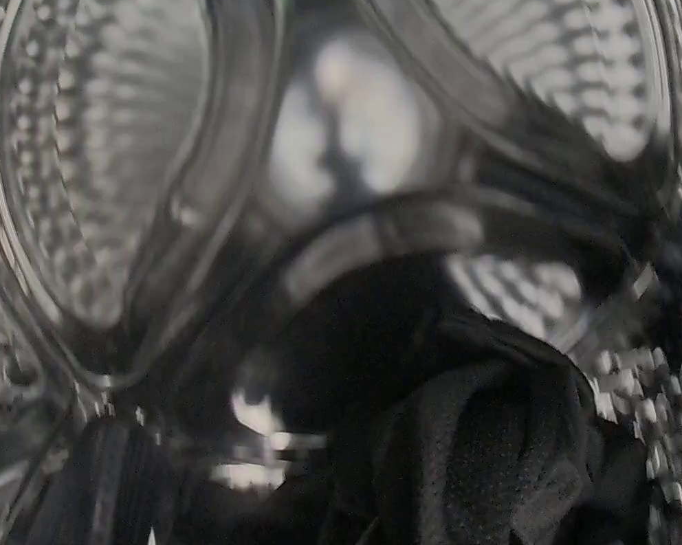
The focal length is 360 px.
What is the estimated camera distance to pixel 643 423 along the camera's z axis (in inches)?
6.93

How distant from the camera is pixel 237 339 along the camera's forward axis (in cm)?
23.3

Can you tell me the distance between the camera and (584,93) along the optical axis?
0.179m

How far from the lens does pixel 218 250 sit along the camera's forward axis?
20.1 cm

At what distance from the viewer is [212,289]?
21.3 cm

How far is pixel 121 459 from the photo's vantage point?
0.604ft

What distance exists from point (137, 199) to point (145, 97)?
56 mm

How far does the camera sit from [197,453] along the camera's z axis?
0.261 metres

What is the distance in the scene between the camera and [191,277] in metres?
0.211

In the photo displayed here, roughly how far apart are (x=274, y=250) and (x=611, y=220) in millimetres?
230

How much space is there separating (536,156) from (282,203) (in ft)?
0.477

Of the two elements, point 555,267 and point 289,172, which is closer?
point 289,172

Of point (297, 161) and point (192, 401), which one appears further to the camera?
point (192, 401)

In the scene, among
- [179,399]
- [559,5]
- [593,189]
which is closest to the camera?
[559,5]

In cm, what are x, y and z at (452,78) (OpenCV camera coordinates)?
(5.0, -9.9, 16.3)

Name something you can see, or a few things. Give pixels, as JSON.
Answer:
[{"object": "dark garment", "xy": [478, 453]}, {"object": "drum", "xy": [120, 136]}]

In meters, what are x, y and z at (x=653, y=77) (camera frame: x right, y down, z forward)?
(0.213, -0.155, 0.179)

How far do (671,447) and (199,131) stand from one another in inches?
13.49
